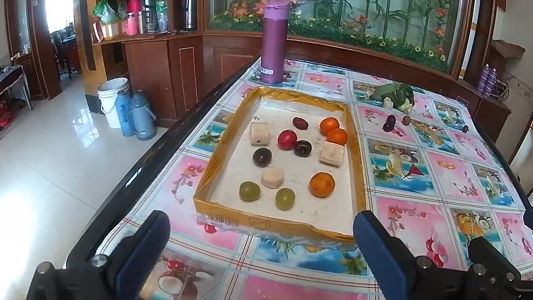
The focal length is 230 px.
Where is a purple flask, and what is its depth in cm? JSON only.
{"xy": [274, 41], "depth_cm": 52.5}
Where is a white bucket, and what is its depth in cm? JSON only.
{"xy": [112, 99], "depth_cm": 149.3}
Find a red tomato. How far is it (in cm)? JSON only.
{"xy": [287, 139], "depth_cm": 35.0}
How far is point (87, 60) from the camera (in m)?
1.589
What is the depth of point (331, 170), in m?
0.326
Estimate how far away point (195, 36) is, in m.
1.362
